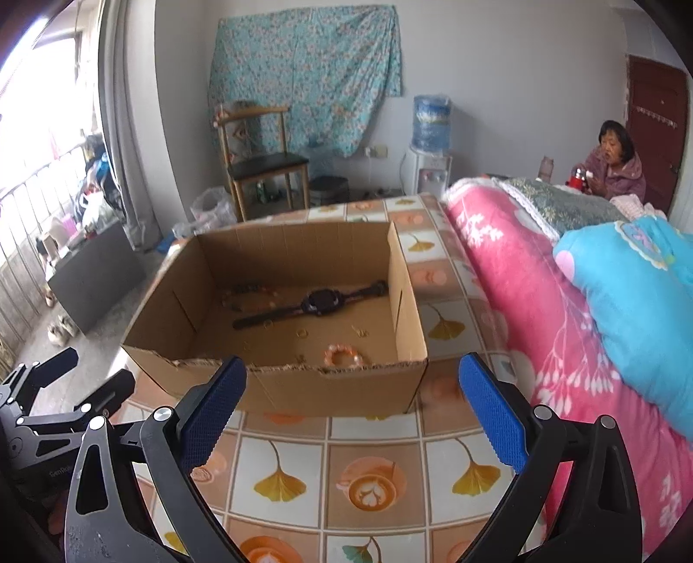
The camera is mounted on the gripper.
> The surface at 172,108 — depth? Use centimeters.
I'd estimate 102.9 cm.
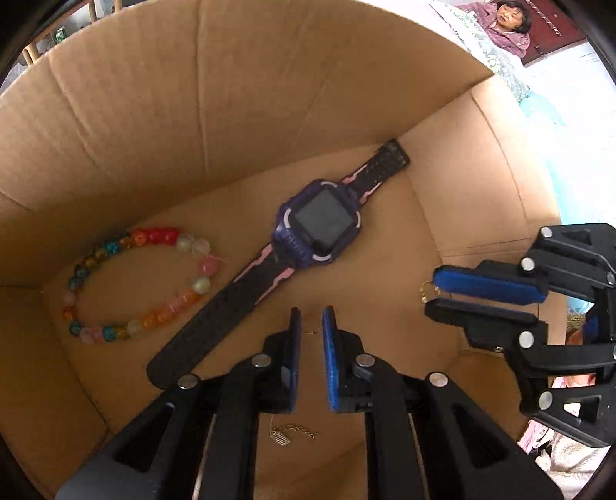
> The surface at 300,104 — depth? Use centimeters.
I'd estimate 8.1 cm.
